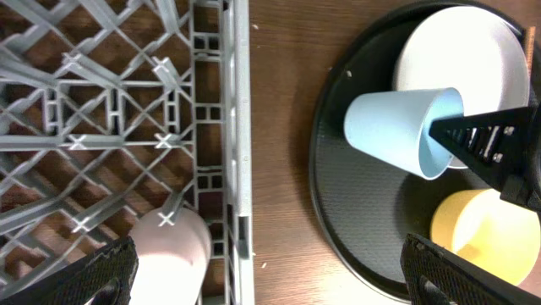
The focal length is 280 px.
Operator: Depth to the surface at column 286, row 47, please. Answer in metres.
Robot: Roughly 0.298 metres
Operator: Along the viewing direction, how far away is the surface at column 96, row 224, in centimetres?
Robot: Roughly 18.9 centimetres
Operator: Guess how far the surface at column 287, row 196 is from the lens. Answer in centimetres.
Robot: Roughly 30.5 centimetres
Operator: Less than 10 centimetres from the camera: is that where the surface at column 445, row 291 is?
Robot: Yes
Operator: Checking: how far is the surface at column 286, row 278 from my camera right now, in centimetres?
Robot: Roughly 30.9 centimetres
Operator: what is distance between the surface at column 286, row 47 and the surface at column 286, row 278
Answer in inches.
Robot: Roughly 10.1 inches
